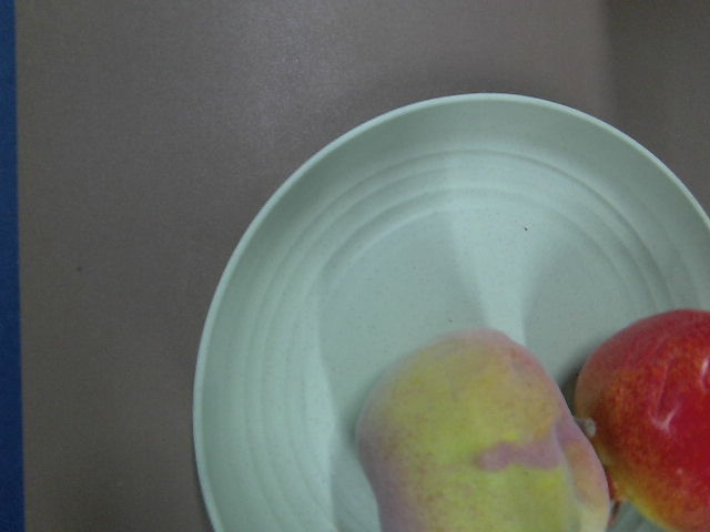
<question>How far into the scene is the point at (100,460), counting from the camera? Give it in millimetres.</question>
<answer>Roughly 190 millimetres</answer>
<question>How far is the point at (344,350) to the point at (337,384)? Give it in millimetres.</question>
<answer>Roughly 13 millimetres</answer>
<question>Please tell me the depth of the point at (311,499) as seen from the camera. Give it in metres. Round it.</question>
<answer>Roughly 0.20 metres</answer>
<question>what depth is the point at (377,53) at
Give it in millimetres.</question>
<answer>Roughly 218 millimetres</answer>
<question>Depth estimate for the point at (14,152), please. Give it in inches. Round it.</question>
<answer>Roughly 7 inches</answer>
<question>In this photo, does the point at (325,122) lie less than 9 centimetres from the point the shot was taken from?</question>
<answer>No</answer>
